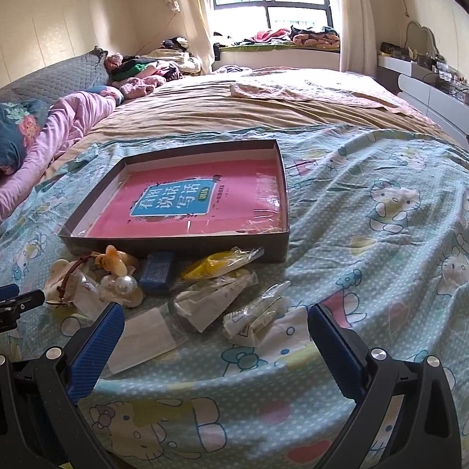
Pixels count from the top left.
Turning the camera which way, left or right, would fail to move the flat translucent card seen at (144, 342) toward the centre of the frame?
=> right
Would a small pan to the right move the small dark blue box seen at (159, 273) closer to the edge of the picture?
=> yes
Sweeping upward from the bottom border of the picture, would the shallow dark cardboard box lid be reached after the flat translucent card seen at (144, 342)?
=> yes
If this photo were cropped to just its left half, would most of the small dark blue box seen at (159, 273) survive the crop?
=> yes
For the flat translucent card seen at (144, 342) to be deleted by the crop, which half of the frame should be trimmed off, right or left?
=> left
